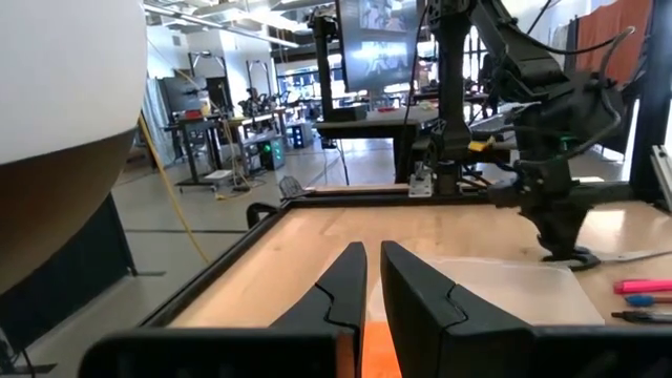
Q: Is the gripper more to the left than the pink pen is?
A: yep
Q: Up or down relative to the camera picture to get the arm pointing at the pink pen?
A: down
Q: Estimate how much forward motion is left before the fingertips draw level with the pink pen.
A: around 238 millimeters
